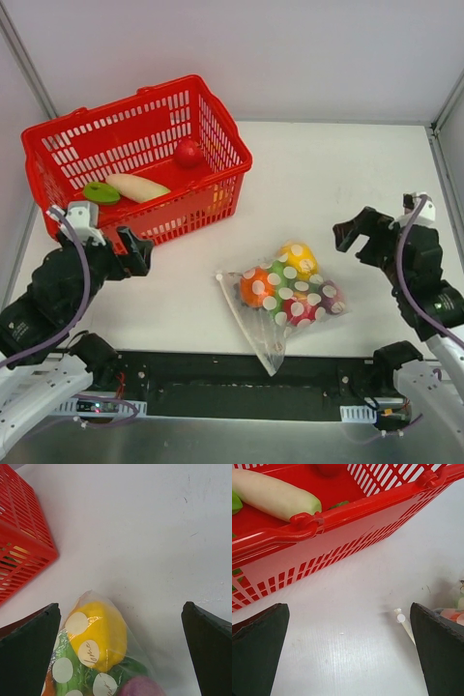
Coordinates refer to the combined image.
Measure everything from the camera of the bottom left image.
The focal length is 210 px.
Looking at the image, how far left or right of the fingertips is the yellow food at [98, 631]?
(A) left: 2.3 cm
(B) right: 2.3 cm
A
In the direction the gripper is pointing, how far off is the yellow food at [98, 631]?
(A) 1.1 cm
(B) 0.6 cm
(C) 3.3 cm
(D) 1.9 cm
C
